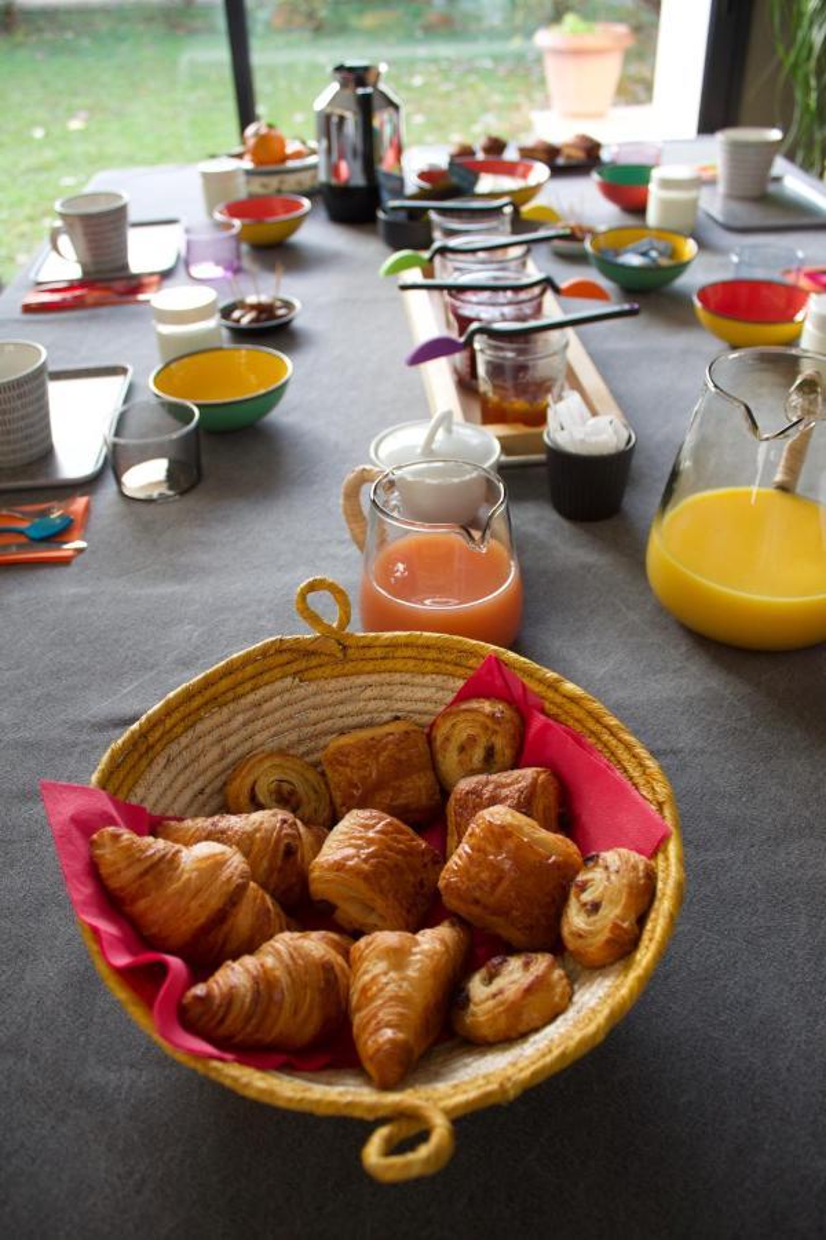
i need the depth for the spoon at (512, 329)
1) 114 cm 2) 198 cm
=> 1
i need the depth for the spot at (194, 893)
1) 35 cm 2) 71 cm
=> 2
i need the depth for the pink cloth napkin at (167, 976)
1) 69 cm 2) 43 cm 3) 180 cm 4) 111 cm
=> 1
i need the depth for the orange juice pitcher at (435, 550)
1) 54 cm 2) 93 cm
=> 2
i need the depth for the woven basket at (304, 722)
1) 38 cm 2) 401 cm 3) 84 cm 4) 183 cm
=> 3
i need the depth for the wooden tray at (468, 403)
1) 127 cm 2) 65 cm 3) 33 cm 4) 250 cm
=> 1
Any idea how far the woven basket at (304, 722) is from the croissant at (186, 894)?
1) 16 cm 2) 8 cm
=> 1
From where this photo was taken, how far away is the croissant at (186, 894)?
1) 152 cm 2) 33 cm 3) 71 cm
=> 3
